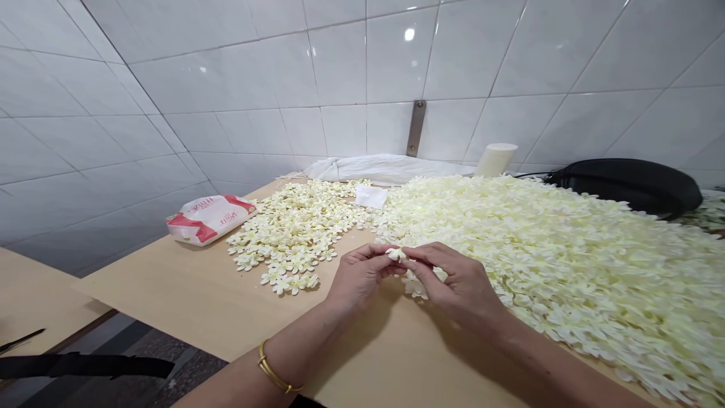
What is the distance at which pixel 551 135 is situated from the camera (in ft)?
1.428

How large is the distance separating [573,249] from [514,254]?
0.236 feet

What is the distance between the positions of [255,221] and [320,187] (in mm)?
218

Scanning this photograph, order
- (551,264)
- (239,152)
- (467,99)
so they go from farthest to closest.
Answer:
(239,152)
(467,99)
(551,264)

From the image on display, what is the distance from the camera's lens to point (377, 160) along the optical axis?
56.2 cm

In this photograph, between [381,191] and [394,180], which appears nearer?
[381,191]

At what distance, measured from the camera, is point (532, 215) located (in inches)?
11.15

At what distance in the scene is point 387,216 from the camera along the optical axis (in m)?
0.399

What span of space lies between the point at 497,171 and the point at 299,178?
601 millimetres

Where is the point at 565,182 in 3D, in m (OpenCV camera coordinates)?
(0.484, -0.068, 0.412)

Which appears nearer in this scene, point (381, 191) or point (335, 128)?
point (381, 191)

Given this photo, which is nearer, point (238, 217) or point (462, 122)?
point (238, 217)

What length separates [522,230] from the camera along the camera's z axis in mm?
273

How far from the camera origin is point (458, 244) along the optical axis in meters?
0.276

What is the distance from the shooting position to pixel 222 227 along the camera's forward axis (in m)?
0.371

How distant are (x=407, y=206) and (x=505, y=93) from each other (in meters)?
0.413

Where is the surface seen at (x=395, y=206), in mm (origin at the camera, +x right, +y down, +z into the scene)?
(93, 7, 427)

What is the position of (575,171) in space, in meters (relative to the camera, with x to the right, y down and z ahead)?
(0.505, -0.103, 0.409)

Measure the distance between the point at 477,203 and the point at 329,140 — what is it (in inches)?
20.30

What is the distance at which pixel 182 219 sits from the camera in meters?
0.340

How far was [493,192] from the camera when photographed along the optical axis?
1.166 feet

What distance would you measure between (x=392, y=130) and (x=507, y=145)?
0.968 feet

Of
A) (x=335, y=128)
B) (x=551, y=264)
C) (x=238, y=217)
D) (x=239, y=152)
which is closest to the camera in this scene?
(x=551, y=264)
